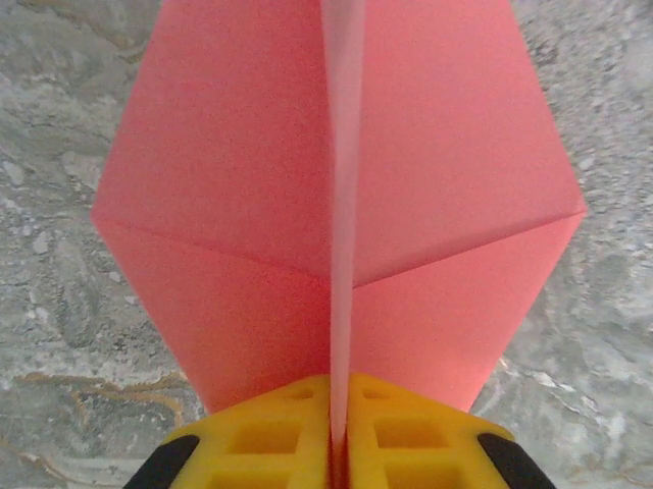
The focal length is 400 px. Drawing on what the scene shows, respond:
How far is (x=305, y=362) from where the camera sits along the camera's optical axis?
83 millimetres

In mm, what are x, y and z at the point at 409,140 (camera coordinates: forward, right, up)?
(72, 14, 19)

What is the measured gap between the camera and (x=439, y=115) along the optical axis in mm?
73

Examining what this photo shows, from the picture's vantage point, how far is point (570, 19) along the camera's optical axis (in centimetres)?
9.3

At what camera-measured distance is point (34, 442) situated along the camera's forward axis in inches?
4.24

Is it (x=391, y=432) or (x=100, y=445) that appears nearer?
(x=391, y=432)

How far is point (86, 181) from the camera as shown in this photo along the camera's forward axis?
0.093 metres

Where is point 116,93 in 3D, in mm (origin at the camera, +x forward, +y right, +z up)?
(89, -48, 34)

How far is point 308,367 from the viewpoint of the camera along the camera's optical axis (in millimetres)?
84

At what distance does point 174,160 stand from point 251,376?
0.154 ft

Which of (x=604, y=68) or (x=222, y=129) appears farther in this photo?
(x=604, y=68)

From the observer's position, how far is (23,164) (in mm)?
91

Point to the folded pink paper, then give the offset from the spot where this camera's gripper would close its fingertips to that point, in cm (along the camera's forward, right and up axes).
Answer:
(224, 204), offset (-2.1, -2.1, 4.2)

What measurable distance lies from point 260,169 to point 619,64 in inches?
3.63

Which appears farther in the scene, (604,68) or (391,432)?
(604,68)

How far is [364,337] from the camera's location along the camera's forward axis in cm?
8.0

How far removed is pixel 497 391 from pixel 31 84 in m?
0.142
